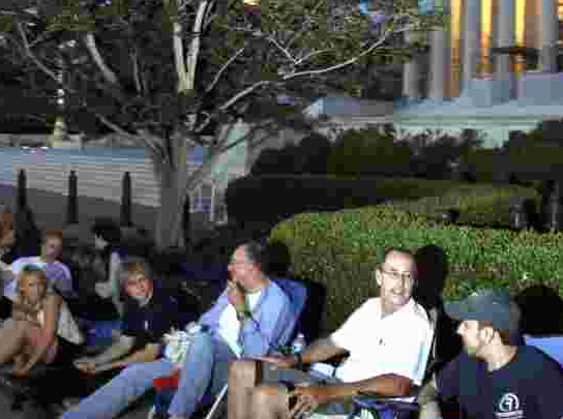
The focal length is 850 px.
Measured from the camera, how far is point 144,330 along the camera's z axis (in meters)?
6.37

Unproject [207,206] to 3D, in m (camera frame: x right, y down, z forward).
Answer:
(-1.91, -0.09, 22.17)

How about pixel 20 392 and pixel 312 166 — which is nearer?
pixel 20 392

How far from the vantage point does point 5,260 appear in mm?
8794

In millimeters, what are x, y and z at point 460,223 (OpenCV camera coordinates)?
(1842, 146, 8824)

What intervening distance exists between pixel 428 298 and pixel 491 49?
4508 cm

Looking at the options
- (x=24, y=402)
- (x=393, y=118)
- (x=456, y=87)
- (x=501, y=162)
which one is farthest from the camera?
(x=456, y=87)

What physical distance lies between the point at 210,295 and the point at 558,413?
16.1ft

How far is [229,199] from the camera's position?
60.5 ft

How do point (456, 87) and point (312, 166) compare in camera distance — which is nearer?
point (312, 166)

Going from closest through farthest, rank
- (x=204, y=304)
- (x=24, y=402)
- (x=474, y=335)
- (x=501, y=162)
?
(x=474, y=335) → (x=24, y=402) → (x=204, y=304) → (x=501, y=162)

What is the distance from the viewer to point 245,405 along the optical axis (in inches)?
189

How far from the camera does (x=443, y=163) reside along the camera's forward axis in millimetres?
20297

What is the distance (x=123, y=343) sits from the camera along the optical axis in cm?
636

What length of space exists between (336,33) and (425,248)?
4.45 meters

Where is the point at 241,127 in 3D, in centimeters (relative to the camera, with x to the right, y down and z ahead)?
(-112, -230, 2390)

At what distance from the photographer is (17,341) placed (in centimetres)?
659

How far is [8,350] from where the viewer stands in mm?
6600

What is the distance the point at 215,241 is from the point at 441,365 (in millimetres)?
6604

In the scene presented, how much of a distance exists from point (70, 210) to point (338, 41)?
961cm

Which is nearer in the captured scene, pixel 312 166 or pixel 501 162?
pixel 501 162

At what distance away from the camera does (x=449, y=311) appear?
392cm

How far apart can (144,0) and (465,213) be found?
15.8 feet
